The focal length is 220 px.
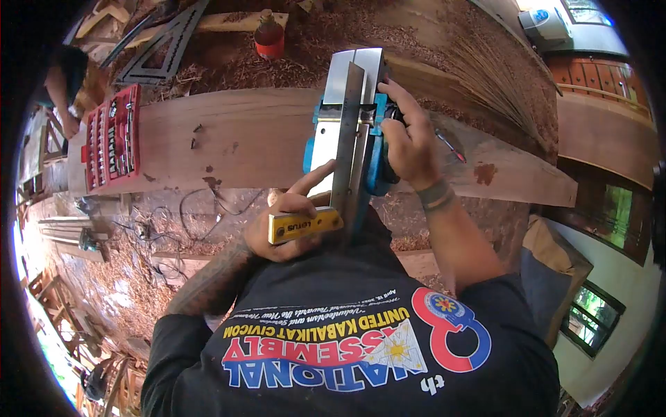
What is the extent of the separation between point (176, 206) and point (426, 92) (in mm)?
1598

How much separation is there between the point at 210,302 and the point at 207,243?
1.25 m

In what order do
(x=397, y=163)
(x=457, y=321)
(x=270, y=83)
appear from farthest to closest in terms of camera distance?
(x=270, y=83) → (x=397, y=163) → (x=457, y=321)

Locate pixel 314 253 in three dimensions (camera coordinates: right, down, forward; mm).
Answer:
(-39, 56, 298)

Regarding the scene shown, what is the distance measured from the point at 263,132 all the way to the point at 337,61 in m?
0.21

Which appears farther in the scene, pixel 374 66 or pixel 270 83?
pixel 270 83

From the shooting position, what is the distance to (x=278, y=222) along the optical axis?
246 mm

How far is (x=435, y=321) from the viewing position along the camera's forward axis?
17.8cm

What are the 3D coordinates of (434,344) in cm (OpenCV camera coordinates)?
(8.5, 11.9, 15.7)

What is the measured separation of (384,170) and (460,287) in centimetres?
24.3

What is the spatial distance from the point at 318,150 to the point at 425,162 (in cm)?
18.6

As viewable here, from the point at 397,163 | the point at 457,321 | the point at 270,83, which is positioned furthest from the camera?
the point at 270,83

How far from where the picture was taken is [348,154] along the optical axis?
0.32 metres

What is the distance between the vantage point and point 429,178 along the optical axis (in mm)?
281

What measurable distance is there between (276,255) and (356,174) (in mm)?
169

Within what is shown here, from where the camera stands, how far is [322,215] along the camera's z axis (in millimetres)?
302

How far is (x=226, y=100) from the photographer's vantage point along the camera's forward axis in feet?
1.21

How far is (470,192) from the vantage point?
1.932 ft

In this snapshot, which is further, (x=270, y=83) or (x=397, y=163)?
(x=270, y=83)

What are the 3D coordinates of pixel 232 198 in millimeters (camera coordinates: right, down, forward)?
(-715, -106, 1275)

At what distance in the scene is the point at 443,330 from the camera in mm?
168

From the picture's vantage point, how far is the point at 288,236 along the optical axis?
26.2 cm

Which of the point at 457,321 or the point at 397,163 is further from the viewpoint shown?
the point at 397,163
